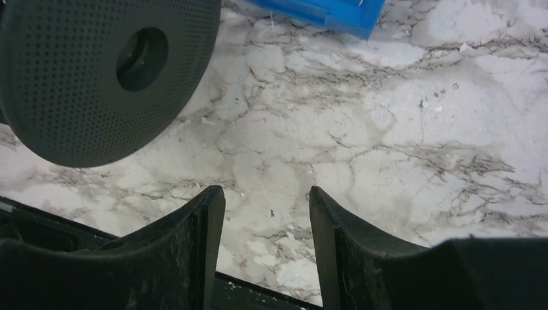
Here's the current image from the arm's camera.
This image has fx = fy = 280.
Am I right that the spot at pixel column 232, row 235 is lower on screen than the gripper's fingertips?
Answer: Yes.
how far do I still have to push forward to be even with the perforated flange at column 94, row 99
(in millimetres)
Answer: 72 millimetres.
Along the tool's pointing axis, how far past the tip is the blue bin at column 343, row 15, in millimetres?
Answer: 158 millimetres.
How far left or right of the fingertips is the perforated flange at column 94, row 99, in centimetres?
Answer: Left: 12.0 centimetres.
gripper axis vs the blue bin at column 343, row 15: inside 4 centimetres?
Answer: No.
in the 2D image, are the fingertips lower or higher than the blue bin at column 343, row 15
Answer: Lower.
